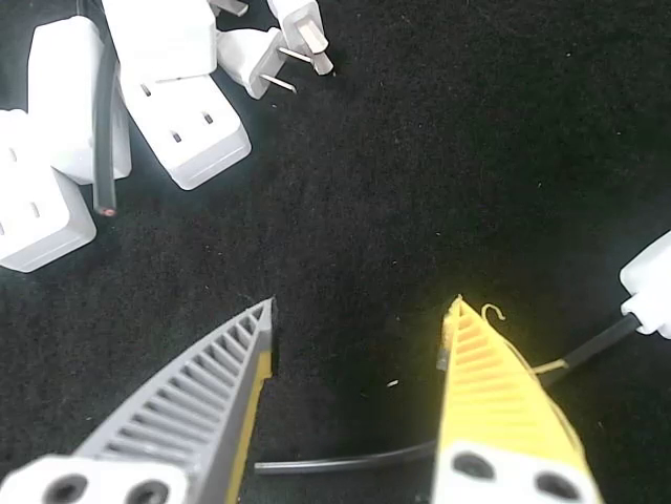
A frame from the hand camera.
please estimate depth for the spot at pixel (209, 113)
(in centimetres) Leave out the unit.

16.0

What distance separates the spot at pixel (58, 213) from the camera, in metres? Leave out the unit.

0.152

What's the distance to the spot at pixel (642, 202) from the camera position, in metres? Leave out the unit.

0.170

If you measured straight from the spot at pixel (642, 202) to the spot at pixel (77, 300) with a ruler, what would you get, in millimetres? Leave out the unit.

201

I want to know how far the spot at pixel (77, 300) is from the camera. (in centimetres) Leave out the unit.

16.6

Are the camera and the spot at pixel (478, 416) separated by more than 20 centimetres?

no

